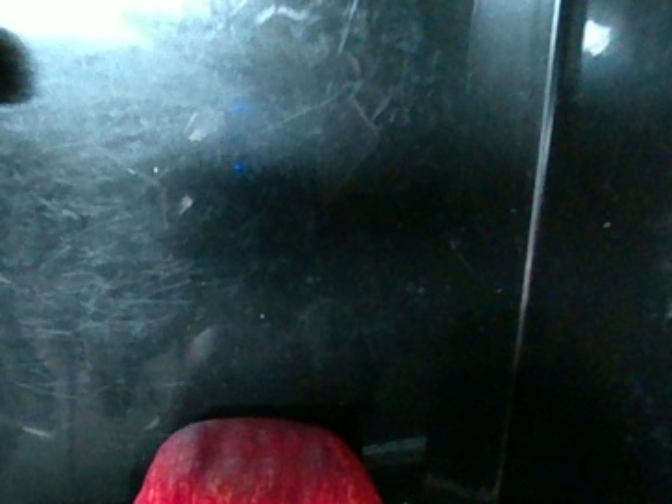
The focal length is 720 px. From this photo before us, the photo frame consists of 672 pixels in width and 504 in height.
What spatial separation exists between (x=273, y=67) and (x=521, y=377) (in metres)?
0.10

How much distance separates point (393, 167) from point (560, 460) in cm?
8.0

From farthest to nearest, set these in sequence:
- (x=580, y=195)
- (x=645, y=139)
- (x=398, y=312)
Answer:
(x=398, y=312) > (x=580, y=195) > (x=645, y=139)

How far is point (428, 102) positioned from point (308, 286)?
2.10 inches

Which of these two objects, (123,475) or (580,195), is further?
(123,475)

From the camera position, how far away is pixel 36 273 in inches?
6.91

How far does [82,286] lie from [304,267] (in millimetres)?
57

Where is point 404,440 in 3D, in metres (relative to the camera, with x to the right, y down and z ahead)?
(0.019, 0.052, 0.196)

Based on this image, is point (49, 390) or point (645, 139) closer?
point (645, 139)

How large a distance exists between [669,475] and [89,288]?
0.14 m

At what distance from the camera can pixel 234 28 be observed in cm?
16.8

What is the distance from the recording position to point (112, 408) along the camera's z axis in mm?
186

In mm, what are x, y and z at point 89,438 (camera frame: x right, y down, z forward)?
(-67, 50, 187)

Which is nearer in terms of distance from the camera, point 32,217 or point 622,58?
point 622,58

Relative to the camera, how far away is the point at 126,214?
0.573 ft

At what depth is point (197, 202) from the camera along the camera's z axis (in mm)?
176

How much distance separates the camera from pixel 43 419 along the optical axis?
0.18 meters

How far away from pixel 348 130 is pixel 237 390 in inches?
2.86

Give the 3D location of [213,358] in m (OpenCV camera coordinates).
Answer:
(-0.032, 0.028, 0.185)

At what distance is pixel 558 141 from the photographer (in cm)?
17.8

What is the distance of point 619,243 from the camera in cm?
15.0

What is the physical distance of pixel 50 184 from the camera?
6.74 inches

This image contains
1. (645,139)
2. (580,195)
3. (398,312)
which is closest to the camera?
(645,139)
